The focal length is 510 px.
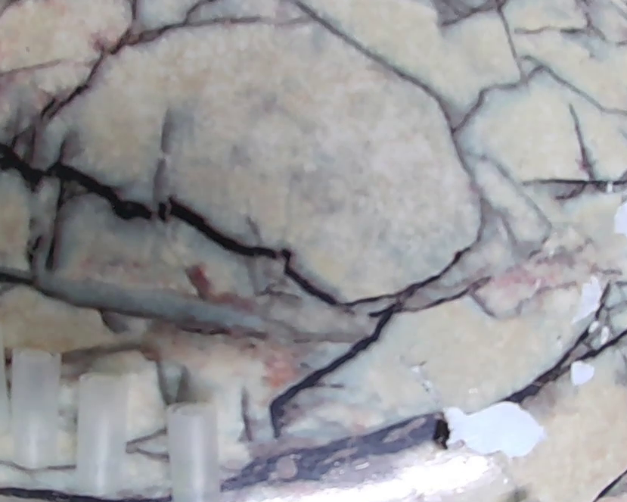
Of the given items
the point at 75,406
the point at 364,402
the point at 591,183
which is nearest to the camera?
the point at 75,406

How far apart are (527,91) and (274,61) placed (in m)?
0.100

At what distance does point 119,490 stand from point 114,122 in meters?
0.118

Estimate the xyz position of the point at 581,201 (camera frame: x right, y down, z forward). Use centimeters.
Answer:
(11.1, -2.2, 18.2)

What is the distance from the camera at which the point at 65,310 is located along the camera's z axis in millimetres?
139

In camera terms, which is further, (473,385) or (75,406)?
(473,385)

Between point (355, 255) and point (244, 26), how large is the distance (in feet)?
0.269

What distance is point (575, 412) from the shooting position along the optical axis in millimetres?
183

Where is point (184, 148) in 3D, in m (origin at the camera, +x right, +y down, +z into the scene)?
(-0.038, -0.031, 0.147)

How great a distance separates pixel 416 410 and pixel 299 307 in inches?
2.19

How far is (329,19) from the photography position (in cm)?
15.8

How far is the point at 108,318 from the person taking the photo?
142mm

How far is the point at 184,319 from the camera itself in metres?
0.147

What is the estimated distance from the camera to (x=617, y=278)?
188 millimetres

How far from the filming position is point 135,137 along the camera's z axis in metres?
0.144

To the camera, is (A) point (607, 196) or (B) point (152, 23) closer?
(B) point (152, 23)

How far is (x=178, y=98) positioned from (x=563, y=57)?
0.522ft

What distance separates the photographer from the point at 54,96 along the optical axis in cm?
13.8

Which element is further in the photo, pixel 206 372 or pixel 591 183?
pixel 591 183

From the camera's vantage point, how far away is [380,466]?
0.162m

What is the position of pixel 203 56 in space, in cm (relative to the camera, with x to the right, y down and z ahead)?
(-3.3, -6.2, 14.9)

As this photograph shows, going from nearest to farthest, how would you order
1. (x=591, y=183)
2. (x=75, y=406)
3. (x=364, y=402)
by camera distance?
(x=75, y=406)
(x=364, y=402)
(x=591, y=183)

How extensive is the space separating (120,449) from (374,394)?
3.31 inches
